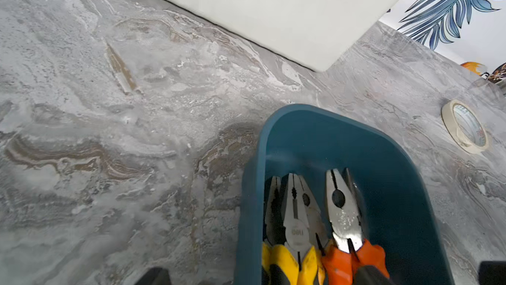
Would you say the orange-handled pliers at pixel [351, 252] is left or right of the gripper?

right

What is the forward (approach-axis) distance from the jaw tips to the orange-handled pliers at pixel [351, 252], in inches?

2.6 inches

